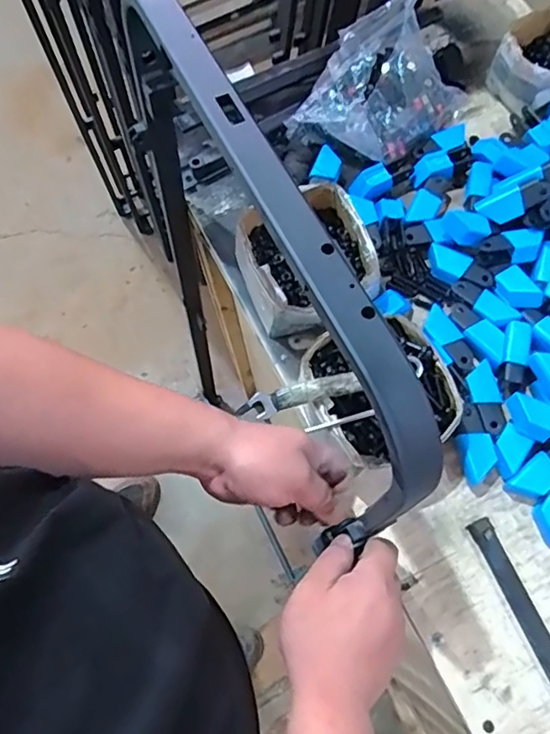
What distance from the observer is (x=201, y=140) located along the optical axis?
802mm

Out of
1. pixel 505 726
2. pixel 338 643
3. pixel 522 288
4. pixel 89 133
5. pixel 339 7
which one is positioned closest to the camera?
pixel 338 643

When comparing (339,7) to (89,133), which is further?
(89,133)

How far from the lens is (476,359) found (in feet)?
2.146

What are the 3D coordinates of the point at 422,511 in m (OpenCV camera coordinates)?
(0.158, 0.154, 0.614)

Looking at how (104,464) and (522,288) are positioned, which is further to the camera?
(522,288)

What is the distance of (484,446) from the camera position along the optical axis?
2.001 feet

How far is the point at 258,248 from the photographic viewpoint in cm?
70.1

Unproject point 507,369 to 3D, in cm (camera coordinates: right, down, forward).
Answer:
(26.2, 0.3, 64.1)

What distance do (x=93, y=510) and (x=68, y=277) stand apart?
1382mm

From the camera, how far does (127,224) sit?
164.5cm

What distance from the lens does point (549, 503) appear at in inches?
23.32

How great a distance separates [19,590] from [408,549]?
435mm

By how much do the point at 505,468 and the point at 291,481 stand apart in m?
0.289

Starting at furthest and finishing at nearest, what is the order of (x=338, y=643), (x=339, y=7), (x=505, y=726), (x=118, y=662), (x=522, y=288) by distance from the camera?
(x=339, y=7) > (x=522, y=288) > (x=505, y=726) > (x=338, y=643) > (x=118, y=662)

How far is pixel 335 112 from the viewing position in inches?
28.77

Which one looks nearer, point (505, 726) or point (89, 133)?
point (505, 726)

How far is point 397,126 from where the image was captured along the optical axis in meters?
0.746

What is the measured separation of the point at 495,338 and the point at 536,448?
0.433 feet

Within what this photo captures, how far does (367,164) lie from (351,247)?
0.142m

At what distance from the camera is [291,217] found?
36.9cm

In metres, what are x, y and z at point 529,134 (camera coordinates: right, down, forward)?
(0.341, -0.311, 0.755)

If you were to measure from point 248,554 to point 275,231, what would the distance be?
112.0 centimetres
